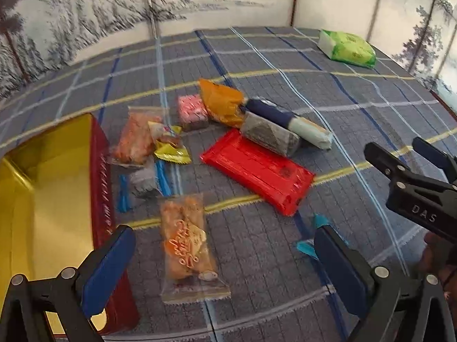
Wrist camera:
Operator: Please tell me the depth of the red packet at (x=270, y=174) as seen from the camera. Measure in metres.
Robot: About 0.210 metres from the camera.
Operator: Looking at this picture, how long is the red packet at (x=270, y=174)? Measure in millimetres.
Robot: Best guess, 109 millimetres.
